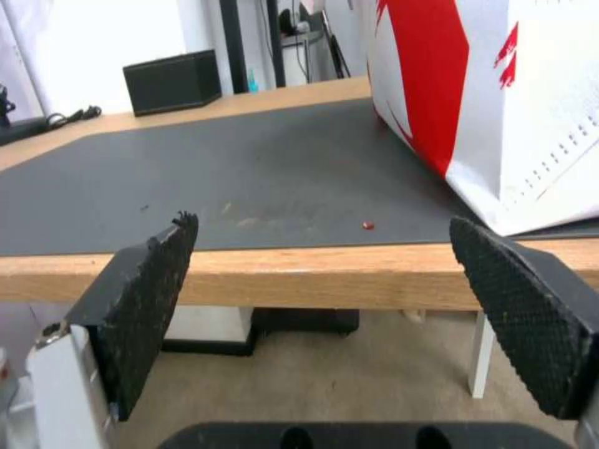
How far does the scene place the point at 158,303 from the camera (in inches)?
3.75

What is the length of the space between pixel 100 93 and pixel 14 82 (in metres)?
0.246

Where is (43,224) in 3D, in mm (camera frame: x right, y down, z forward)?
(-287, 1, 335)

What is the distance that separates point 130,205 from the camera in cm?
33.9

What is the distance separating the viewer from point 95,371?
7.1 centimetres

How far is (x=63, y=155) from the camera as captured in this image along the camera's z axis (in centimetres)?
57.9

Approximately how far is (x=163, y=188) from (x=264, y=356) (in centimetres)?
95.2

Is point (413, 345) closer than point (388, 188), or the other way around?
point (388, 188)

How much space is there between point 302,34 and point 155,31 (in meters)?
1.233

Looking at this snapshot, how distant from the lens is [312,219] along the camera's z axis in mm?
261

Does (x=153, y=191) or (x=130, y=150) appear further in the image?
(x=130, y=150)

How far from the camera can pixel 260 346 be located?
1256 mm

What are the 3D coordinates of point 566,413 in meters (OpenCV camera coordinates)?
(0.065, 0.035, 0.075)

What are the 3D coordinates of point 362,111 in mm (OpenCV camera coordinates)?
(96, -133, 485)

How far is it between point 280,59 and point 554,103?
1451mm

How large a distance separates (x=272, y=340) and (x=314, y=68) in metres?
1.503

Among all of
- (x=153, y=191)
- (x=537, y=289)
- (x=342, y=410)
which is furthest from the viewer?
(x=342, y=410)

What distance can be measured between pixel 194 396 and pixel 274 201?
1.040m

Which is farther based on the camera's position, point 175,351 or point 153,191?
point 175,351

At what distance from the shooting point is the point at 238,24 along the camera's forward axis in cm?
96.7

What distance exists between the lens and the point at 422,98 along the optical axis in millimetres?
246

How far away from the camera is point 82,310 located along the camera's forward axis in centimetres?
7.5

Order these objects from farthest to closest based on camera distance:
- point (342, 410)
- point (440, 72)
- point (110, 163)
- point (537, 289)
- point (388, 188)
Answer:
point (342, 410) → point (110, 163) → point (388, 188) → point (440, 72) → point (537, 289)
